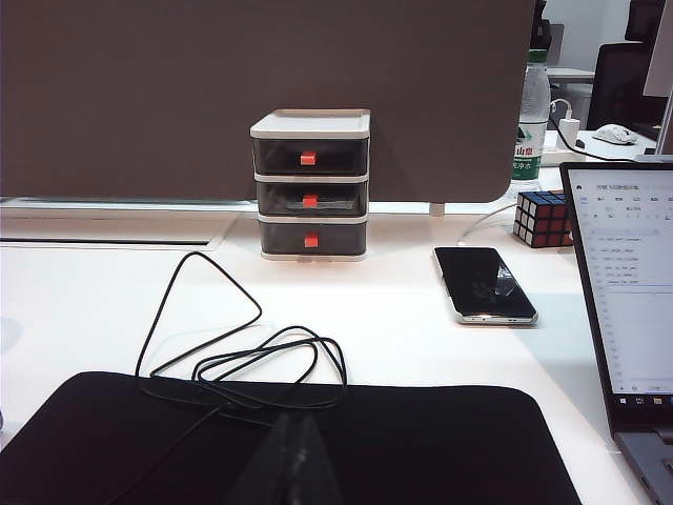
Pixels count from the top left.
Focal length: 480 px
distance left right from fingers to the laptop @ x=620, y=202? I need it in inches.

I'd say 8.7 inches right.

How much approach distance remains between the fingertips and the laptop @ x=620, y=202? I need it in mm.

Still 284 millimeters.

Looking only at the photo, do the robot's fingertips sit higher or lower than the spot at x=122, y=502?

In the photo, the robot's fingertips appear higher than the spot at x=122, y=502.

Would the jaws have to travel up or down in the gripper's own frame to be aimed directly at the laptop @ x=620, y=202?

Move down.

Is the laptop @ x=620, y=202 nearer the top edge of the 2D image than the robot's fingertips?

Yes.

